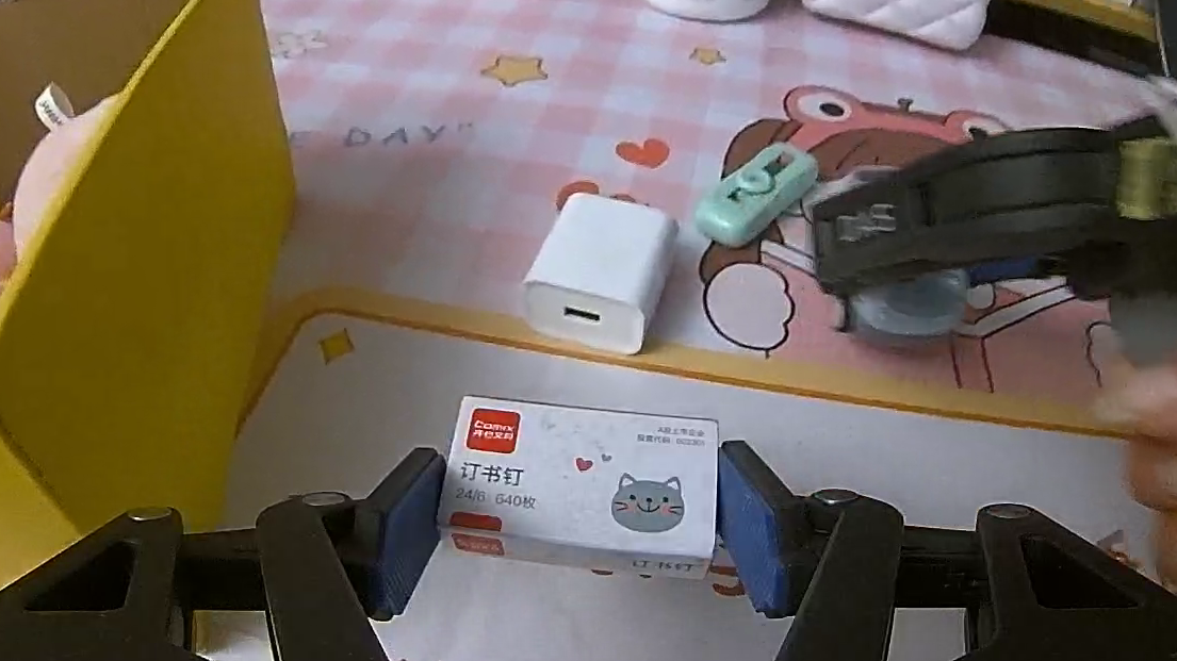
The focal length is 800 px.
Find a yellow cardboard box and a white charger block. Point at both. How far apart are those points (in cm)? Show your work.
Yellow cardboard box: pixel (100, 393), depth ≈ 15.1 cm
White charger block: pixel (603, 263), depth ≈ 27.2 cm
Difference in the image plane ≈ 11.7 cm
Depth difference = 27.2 - 15.1 = 12.1 cm
Distance = sqrt(difference in the image plane^2 + depth difference^2) = sqrt(11.7^2 + 12.1^2) = 16.8 cm
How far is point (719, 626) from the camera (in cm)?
20.3
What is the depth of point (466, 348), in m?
0.276
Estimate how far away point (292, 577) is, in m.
0.080
